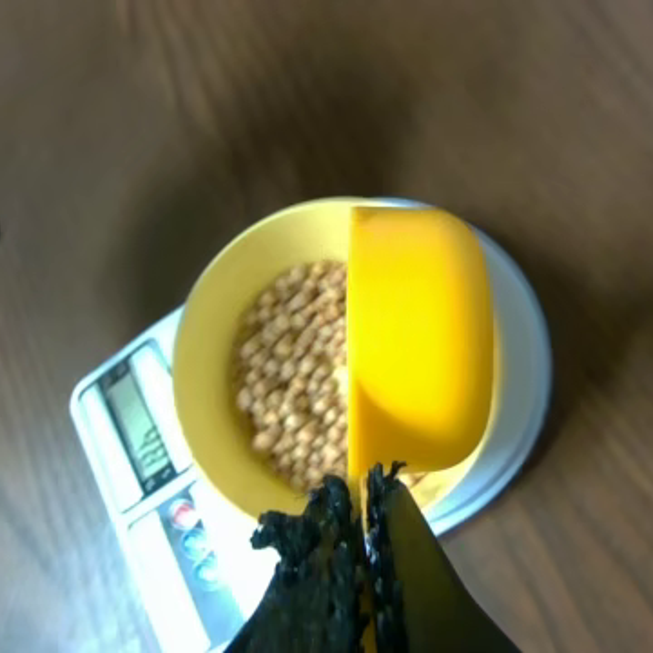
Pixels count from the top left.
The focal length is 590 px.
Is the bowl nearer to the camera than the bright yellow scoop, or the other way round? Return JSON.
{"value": "bright yellow scoop"}

